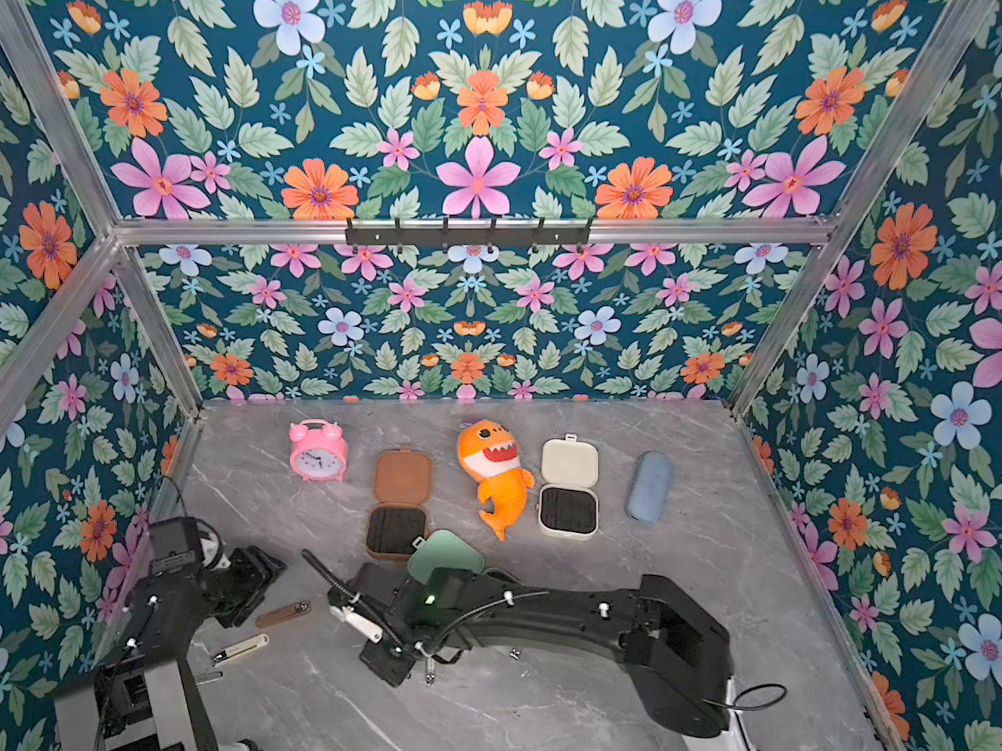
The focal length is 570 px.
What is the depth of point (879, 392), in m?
0.886
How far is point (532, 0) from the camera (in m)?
0.716
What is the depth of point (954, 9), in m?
0.722
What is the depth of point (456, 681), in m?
0.866
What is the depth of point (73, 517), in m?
0.891
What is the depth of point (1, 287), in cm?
74.0
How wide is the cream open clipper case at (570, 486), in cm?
10.7
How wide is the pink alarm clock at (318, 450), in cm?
10.3
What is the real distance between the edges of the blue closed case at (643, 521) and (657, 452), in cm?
16.2
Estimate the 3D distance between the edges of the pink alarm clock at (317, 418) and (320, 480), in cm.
13.1
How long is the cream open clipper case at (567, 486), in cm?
23.0
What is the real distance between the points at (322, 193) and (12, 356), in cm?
49.8
